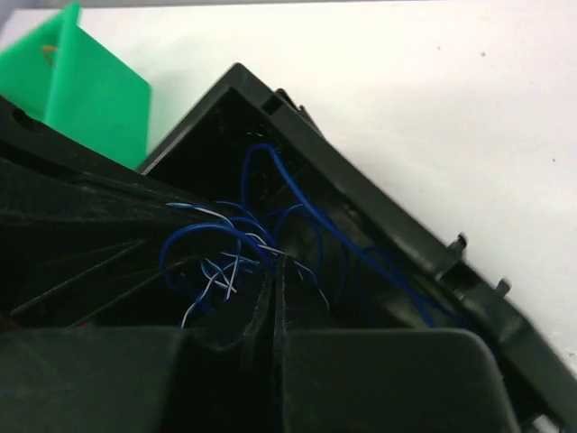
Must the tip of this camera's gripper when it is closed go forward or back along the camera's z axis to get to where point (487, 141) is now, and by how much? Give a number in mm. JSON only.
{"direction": "forward", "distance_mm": 20}

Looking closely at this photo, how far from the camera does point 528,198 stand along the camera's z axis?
15.3 cm

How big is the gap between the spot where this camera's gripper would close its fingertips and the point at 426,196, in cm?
8.2

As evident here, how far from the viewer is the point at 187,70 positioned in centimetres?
29.5

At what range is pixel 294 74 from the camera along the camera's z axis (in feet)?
0.784

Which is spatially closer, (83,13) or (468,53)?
(468,53)

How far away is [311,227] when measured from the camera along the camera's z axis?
0.612 feet

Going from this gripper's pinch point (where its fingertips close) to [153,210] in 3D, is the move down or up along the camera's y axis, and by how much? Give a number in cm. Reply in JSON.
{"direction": "up", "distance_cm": 2.2}

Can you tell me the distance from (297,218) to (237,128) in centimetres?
6.4

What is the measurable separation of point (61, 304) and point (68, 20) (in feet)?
0.679

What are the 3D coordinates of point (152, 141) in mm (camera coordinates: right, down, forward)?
(-110, -62, 285)

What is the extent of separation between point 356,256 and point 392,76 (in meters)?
0.109

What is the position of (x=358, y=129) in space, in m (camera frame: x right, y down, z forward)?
(0.039, -0.051, 0.203)

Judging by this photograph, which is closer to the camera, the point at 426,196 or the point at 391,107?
the point at 426,196

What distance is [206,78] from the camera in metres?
0.280

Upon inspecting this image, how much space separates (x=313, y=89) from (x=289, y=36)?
0.056 m

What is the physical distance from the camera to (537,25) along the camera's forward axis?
0.175 meters

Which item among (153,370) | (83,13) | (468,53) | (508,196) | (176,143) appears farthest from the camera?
(83,13)

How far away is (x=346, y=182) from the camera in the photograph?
11.1cm

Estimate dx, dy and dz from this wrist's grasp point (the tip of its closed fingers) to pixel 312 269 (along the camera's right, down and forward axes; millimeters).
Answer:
(16, 6, 29)

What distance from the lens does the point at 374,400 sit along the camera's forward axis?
0.030m

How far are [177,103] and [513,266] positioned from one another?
258mm

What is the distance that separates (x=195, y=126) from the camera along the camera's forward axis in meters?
0.135

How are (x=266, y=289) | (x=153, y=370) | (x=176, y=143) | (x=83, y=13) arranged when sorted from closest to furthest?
(x=153, y=370), (x=266, y=289), (x=176, y=143), (x=83, y=13)

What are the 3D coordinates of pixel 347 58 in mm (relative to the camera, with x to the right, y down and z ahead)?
(36, -101, 222)

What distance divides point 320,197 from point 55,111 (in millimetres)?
162

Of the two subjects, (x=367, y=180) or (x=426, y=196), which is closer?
(x=367, y=180)
